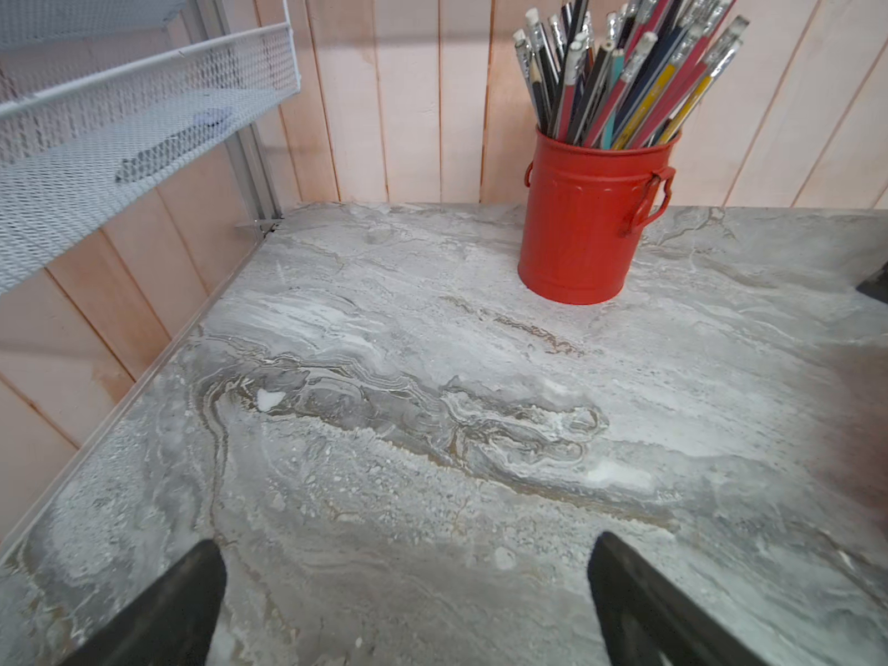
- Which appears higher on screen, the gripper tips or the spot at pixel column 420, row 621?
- The gripper tips are higher in the image.
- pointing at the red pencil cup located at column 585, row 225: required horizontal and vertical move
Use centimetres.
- It needs 12.9 cm right and 3.9 cm up.
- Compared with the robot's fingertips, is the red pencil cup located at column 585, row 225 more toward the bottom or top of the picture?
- The red pencil cup located at column 585, row 225 is nearer the top of the picture than the robot's fingertips.
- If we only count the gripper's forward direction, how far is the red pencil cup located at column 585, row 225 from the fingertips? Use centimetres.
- 20.6 cm from the fingertips.
